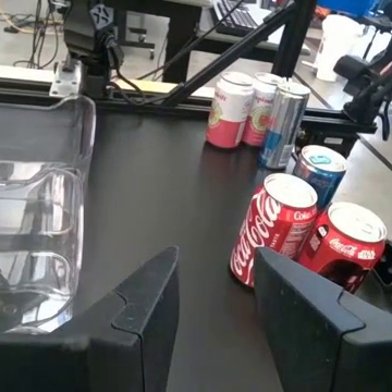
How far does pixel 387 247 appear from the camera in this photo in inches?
17.36

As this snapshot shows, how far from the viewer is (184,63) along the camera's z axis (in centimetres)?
102.5

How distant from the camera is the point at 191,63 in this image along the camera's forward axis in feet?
3.516

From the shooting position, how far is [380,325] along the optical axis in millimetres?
60

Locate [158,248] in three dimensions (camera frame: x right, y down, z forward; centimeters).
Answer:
(-4.6, 6.5, 43.0)

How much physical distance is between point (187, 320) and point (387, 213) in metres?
2.080

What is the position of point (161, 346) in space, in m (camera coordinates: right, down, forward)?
(-0.007, 0.032, 0.075)

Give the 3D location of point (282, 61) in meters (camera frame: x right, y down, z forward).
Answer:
(0.171, -0.265, 0.700)

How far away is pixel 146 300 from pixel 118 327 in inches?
0.43

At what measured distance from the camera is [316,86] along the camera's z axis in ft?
11.905

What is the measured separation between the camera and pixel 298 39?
678mm

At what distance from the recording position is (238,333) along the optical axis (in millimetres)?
352

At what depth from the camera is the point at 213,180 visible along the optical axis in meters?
0.571

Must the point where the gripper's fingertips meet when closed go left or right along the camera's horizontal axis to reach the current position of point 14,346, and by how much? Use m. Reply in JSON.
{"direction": "left", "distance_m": 0.026}

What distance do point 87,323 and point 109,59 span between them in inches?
25.74

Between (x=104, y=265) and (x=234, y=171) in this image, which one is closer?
(x=104, y=265)

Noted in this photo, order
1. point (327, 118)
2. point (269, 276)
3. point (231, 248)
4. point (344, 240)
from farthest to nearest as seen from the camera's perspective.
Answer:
point (327, 118) → point (231, 248) → point (344, 240) → point (269, 276)

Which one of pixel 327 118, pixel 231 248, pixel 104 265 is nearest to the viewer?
pixel 104 265

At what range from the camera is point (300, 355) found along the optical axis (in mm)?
74

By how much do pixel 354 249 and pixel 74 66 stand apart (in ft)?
2.157

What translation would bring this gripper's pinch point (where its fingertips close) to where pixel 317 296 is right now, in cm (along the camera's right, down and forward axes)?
(1.6, 0.0, -3.8)

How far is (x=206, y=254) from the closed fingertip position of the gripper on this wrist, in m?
0.330

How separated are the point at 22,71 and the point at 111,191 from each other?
448mm

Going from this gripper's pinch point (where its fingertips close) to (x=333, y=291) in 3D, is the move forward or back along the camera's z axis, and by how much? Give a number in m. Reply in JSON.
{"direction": "back", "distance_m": 0.035}

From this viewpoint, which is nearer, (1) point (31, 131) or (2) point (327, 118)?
(1) point (31, 131)

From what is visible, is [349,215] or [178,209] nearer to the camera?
[349,215]
